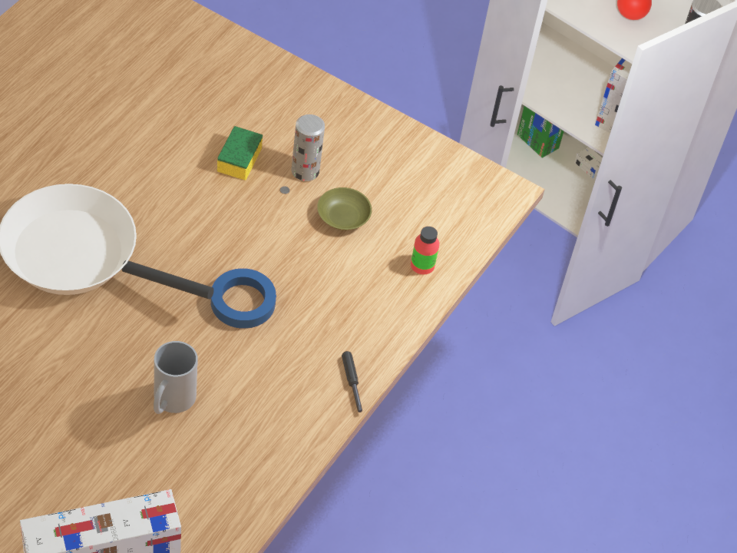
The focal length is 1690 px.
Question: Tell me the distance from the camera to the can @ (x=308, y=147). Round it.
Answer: 10 ft

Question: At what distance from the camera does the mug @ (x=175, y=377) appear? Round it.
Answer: 9 ft

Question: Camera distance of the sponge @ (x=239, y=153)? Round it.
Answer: 10 ft

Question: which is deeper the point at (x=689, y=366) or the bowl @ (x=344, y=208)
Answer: The point at (x=689, y=366)

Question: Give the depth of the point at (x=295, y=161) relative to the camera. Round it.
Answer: 10 ft

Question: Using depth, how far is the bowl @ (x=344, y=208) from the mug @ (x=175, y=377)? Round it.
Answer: 2 ft

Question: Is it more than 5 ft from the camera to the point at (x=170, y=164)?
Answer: Yep

